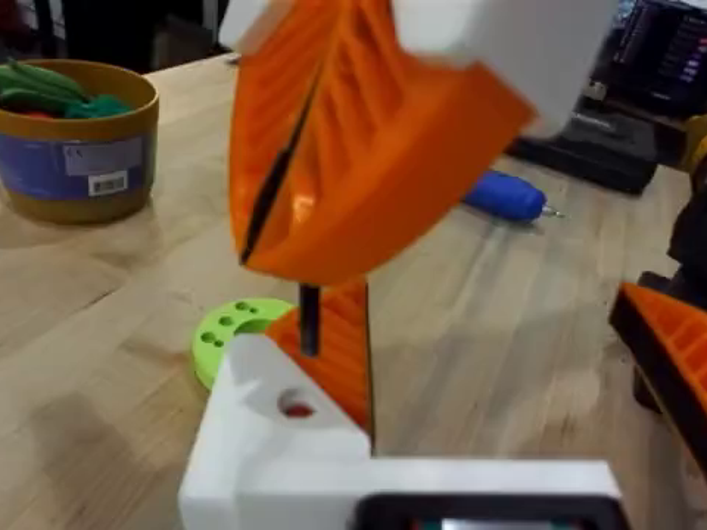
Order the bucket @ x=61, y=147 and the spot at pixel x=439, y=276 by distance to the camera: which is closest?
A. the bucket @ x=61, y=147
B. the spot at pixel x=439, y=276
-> A
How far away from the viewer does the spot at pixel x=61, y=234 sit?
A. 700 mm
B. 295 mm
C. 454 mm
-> C
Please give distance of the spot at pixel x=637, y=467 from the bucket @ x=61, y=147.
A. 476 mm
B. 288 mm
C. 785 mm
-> A
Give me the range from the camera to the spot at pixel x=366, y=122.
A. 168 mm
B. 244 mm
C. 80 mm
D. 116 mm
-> D
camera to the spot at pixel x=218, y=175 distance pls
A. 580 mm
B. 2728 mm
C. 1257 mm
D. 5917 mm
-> A
